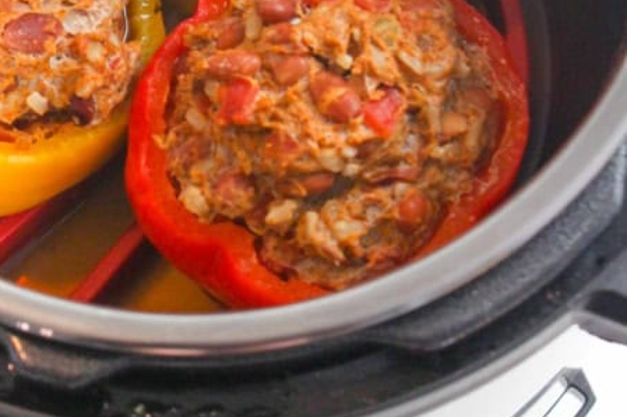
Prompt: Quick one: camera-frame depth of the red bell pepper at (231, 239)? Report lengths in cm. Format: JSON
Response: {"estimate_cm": 48.1}

